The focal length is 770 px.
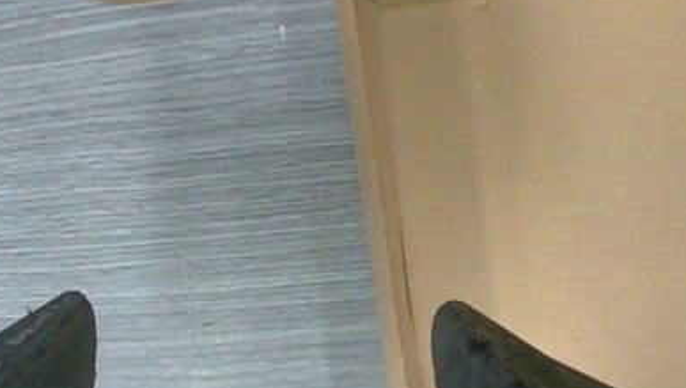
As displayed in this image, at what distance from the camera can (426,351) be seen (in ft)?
0.83

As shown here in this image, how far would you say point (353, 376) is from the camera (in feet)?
0.84

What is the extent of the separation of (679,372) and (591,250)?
0.05 meters

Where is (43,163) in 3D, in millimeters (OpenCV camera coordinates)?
(-107, -11, 266)

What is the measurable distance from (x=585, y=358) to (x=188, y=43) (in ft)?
0.54

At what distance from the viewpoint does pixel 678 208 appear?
241 millimetres

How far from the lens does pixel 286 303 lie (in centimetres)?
25.8

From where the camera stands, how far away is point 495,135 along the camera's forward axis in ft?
0.81

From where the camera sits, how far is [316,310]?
10.12 inches

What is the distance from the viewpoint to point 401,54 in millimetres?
248

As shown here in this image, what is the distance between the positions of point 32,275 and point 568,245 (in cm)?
18.5

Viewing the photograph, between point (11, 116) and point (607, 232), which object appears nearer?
point (607, 232)

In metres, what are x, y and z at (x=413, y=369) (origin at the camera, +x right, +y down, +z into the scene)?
(0.022, 0.055, 0.243)

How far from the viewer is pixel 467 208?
0.816ft

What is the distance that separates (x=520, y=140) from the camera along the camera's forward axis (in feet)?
0.80

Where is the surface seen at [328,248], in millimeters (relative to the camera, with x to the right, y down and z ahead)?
(-5, 18, 255)

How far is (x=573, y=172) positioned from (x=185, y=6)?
13.7cm

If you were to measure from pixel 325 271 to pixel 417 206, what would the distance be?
37 millimetres

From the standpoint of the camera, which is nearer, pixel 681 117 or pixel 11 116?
pixel 681 117

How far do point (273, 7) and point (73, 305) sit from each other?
5.78 inches
